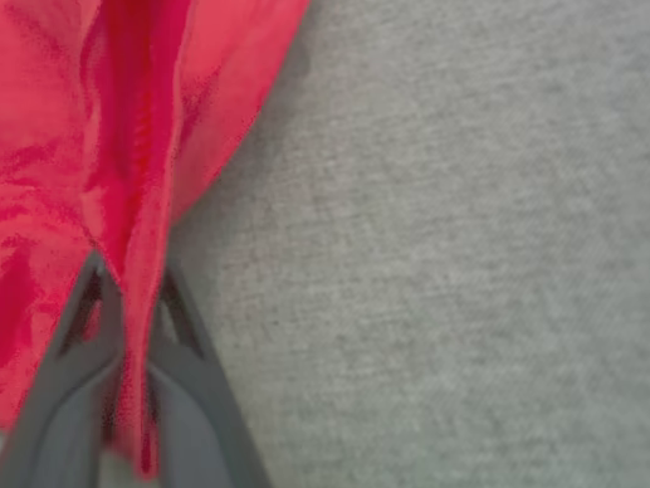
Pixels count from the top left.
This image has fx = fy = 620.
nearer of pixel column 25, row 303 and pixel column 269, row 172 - Pixel column 25, row 303.
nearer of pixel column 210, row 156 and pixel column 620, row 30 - Pixel column 210, row 156.
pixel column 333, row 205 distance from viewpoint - 12.4 cm.
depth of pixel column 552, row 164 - 12.6 cm.
